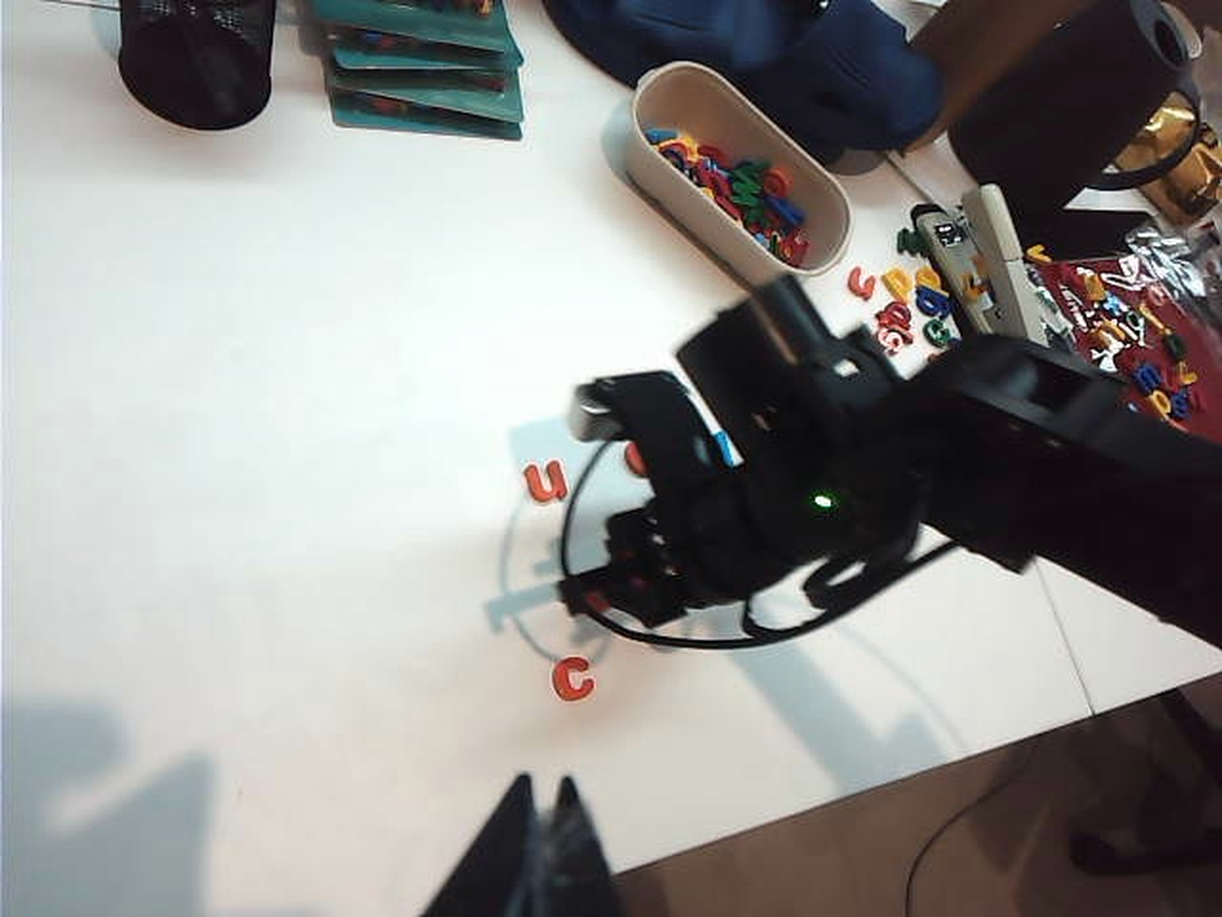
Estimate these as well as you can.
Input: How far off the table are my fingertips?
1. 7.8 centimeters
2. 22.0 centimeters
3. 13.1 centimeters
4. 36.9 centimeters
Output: 4. 36.9 centimeters
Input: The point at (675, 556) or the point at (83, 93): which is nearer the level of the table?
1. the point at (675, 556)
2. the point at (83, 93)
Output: 2. the point at (83, 93)
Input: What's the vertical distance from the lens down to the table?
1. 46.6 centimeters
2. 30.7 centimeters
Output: 1. 46.6 centimeters
